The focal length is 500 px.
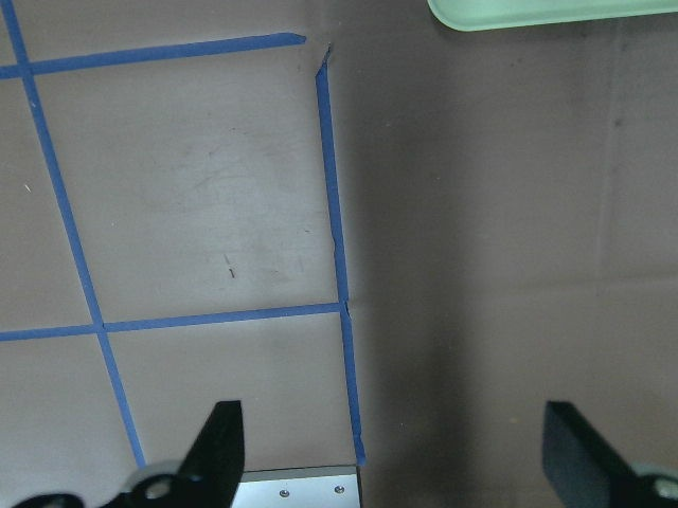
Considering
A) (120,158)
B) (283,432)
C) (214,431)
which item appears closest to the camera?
(214,431)

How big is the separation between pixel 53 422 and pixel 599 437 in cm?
58.1

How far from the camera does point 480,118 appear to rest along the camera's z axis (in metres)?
0.421

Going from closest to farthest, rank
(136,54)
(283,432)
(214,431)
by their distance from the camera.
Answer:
(214,431) < (136,54) < (283,432)

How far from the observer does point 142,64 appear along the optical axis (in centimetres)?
40.2

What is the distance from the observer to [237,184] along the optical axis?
0.438 metres

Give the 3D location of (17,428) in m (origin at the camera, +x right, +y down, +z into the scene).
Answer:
(-0.360, 0.191, 0.536)

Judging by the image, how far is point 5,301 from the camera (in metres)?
0.480

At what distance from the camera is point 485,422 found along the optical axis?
53.5cm

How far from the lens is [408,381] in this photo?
0.516 meters

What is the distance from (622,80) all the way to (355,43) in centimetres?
22.4

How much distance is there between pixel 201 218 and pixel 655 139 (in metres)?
0.405

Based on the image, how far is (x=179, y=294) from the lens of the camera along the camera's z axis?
478mm

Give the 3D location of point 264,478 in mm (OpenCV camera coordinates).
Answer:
(-93, 251, 549)

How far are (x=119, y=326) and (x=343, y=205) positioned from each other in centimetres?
25.5

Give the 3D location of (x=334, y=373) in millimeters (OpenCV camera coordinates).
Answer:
(-14, 124, 512)

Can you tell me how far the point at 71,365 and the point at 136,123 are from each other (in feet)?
0.866

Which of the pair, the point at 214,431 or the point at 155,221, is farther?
the point at 155,221

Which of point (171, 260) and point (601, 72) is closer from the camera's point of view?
point (601, 72)

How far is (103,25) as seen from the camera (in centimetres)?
39.2

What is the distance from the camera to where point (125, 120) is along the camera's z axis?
1.372 ft

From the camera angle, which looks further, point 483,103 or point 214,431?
point 483,103

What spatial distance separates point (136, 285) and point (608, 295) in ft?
1.499
